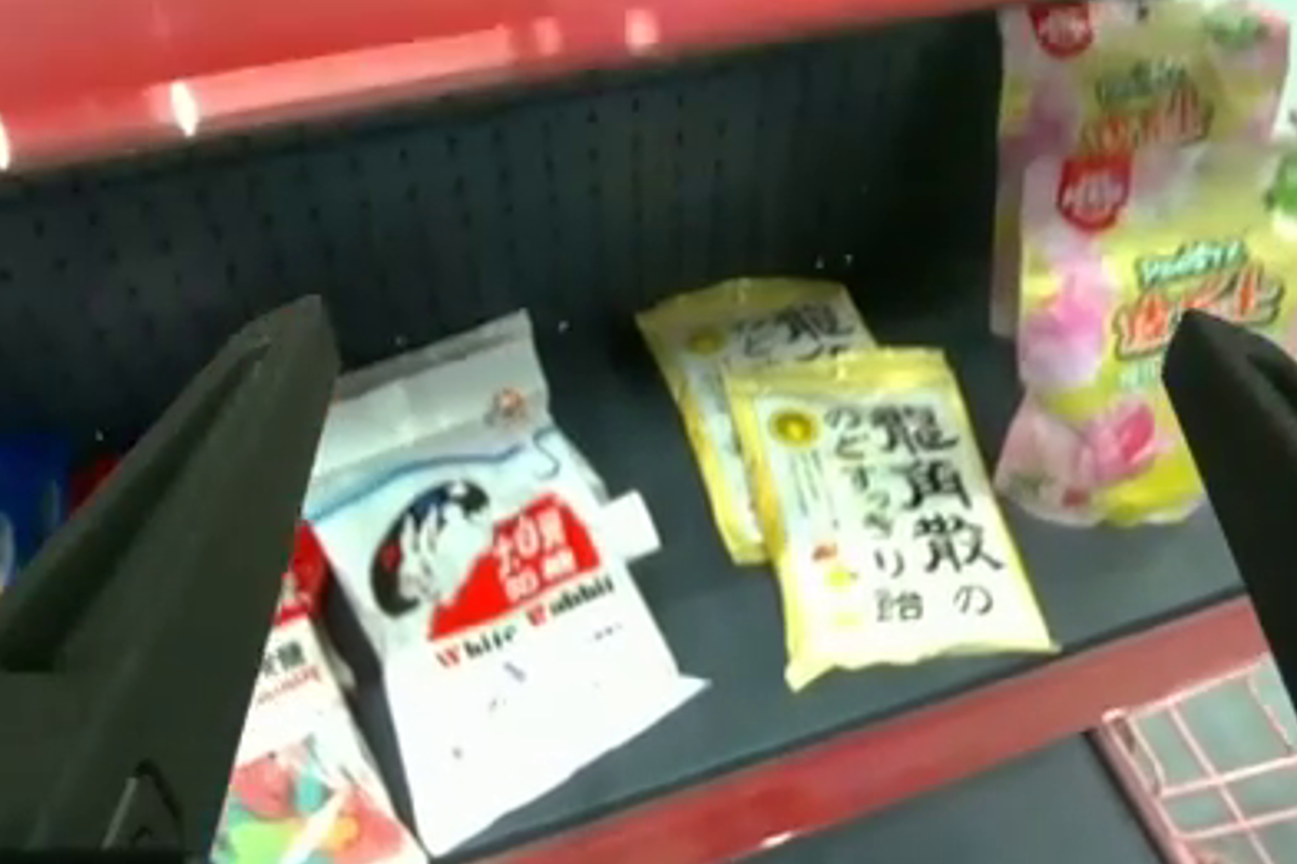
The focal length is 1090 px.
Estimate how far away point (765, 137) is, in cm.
61.0
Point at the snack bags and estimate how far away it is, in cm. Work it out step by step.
Pixel: (894, 508)
Edges: (764, 538), (991, 488)
Size in pixels = sqrt((991 - 764)^2 + (538 - 488)^2) = 232 px
Real size: about 12.5 cm
Distance = focal length * real size / size in pixels = 1090 * 12.5 / 232 = 58.7 cm
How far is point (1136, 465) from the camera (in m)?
0.547
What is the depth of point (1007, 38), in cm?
58.1
